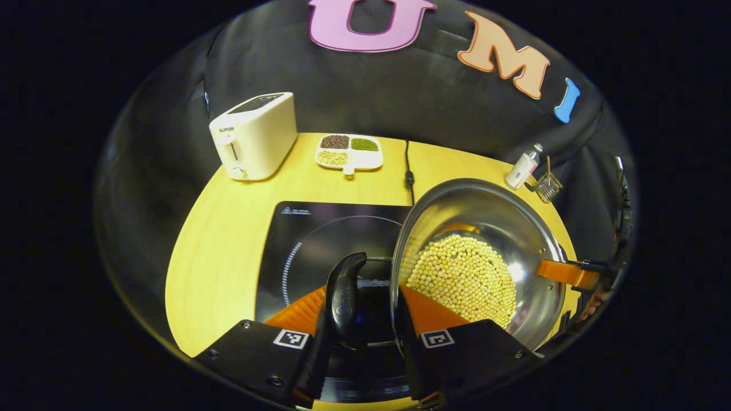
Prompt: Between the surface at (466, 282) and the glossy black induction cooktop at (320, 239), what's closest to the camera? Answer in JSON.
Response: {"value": "surface at (466, 282)"}

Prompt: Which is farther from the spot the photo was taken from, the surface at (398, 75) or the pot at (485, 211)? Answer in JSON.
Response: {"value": "surface at (398, 75)"}

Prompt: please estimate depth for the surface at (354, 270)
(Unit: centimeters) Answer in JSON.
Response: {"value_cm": 12.2}

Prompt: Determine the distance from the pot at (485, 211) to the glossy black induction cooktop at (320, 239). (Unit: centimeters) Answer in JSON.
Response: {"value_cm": 21.8}

